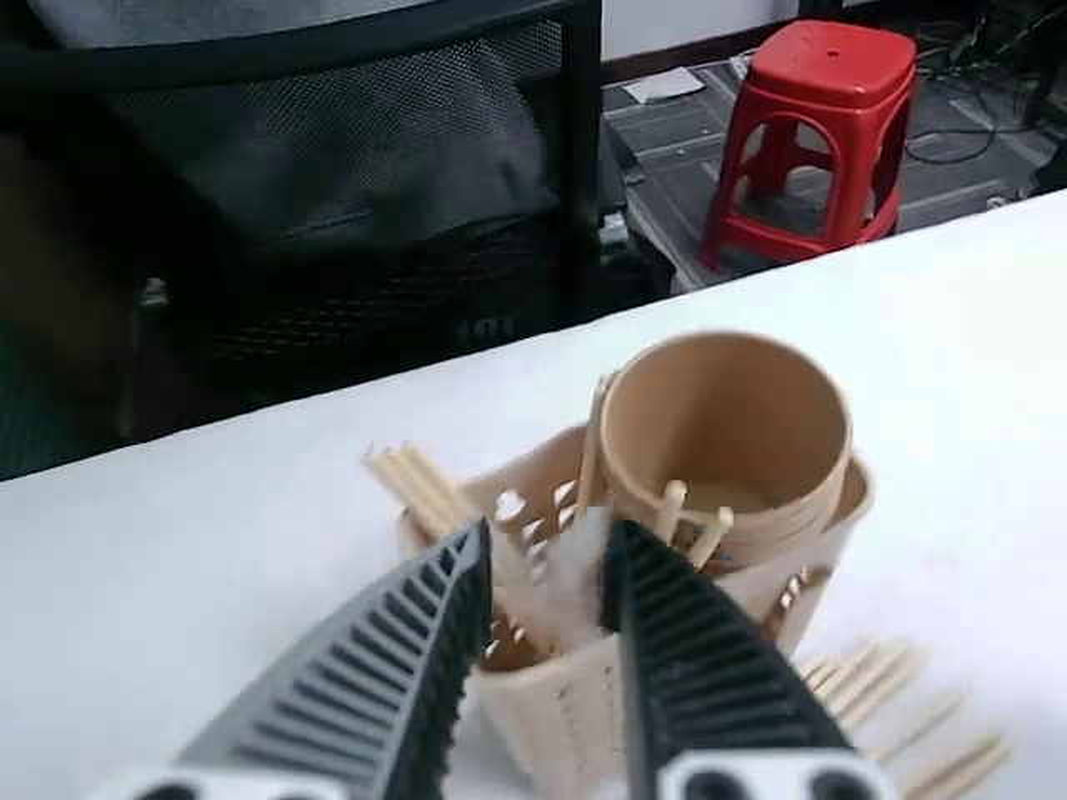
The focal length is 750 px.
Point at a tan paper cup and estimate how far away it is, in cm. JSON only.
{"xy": [731, 415], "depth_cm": 26.3}
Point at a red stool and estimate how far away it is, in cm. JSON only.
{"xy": [839, 79], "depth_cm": 129.6}
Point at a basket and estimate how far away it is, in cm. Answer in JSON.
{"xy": [554, 709], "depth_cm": 25.0}
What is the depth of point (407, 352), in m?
0.829
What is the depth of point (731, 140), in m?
1.439
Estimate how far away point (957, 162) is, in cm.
180.2
